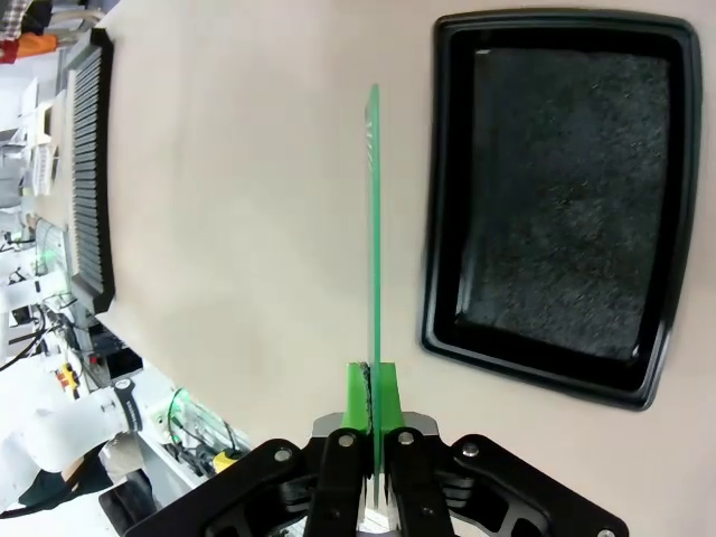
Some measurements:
[request] Range to the spot at pixel (254, 380)?
[reply] 0.391 meters
[request] Distance of the spot at pixel (217, 137) from the lens?
[reply] 0.354 meters
[request] Which is nearest the camera out of the spot at pixel (281, 91) and the spot at pixel (503, 326)?
[reply] the spot at pixel (503, 326)
[request] Who's farther from the camera here, the spot at pixel (578, 227) or the spot at pixel (543, 433)?
[reply] the spot at pixel (543, 433)
[request] depth of the spot at pixel (430, 330)
[reply] 0.229 meters
